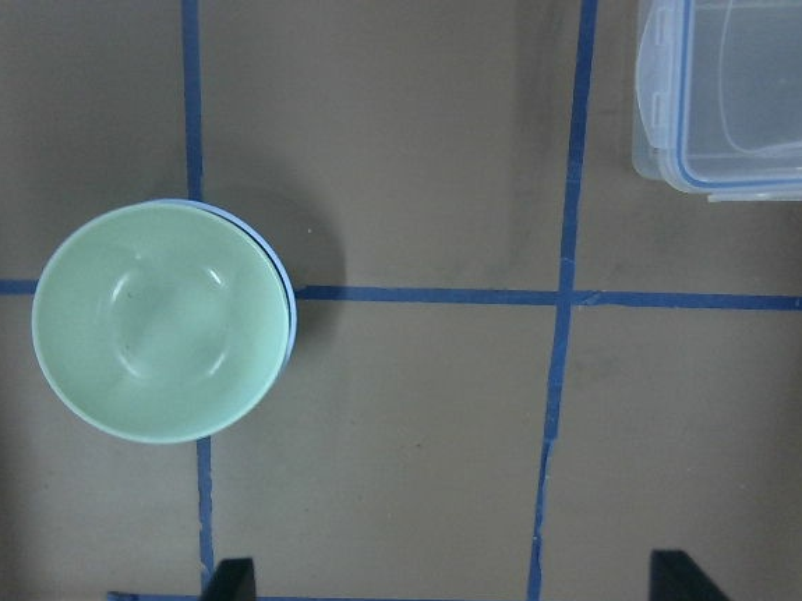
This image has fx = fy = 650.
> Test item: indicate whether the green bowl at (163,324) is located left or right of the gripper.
From what I can see, left.
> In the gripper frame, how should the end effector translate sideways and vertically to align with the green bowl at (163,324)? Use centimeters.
Shift 16.8 cm to the left and 3.5 cm up.
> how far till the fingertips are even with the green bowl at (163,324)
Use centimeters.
27.0 cm in the pointing direction.
